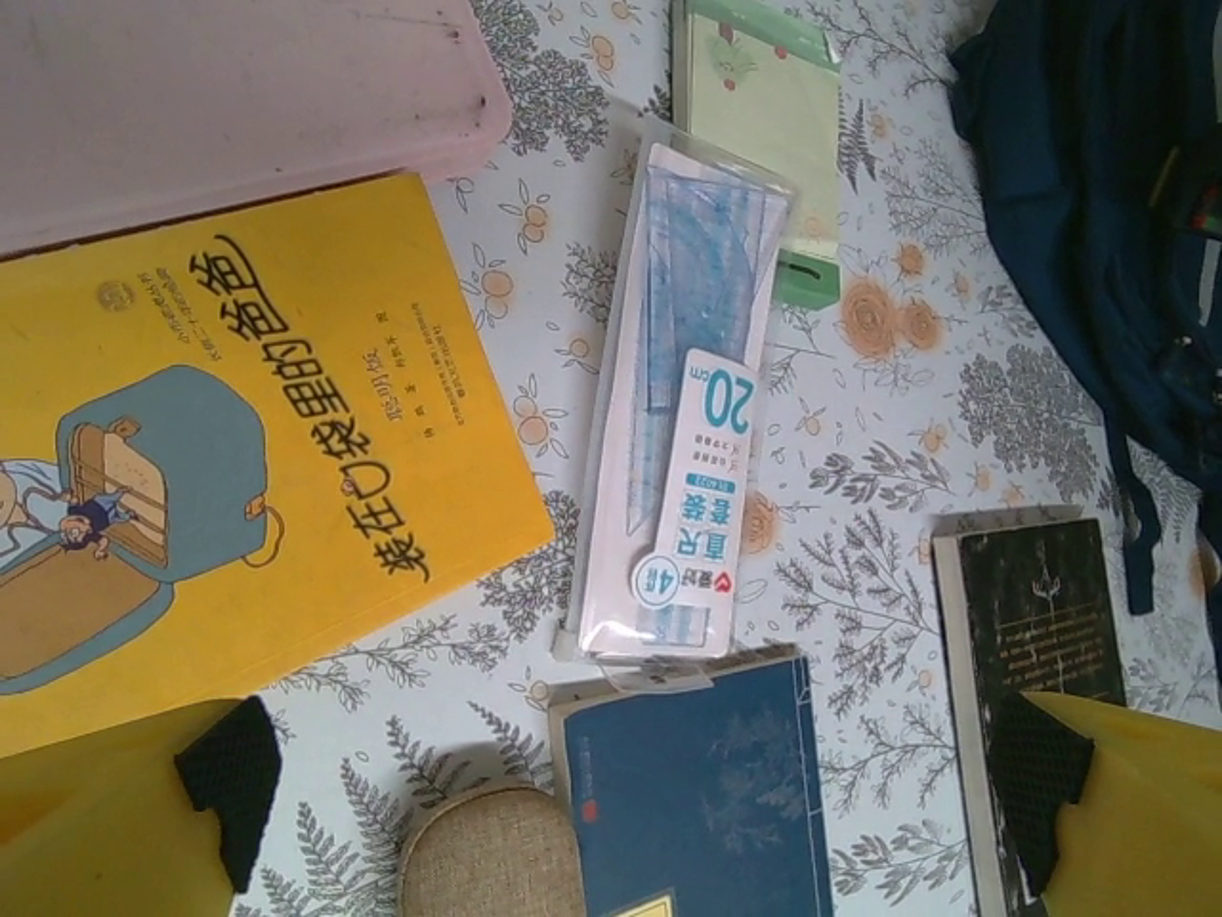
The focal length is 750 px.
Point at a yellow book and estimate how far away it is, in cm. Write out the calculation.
Position in the image: (249, 440)
Edges: (169, 226), (284, 672)
Size in the image = sqrt((284 - 169)^2 + (672 - 226)^2) = 461 px
Real size: about 14.4 cm
Depth = focal length * real size / size in the image = 750 * 14.4 / 461 = 23.4 cm
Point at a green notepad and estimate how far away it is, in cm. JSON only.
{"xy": [760, 96], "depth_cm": 36.1}
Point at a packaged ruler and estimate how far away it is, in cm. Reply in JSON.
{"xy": [688, 421], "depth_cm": 31.7}
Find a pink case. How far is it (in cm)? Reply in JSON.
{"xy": [230, 96], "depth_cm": 23.3}
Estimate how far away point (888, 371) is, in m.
0.409
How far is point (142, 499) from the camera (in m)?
0.221
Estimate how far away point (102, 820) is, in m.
0.066
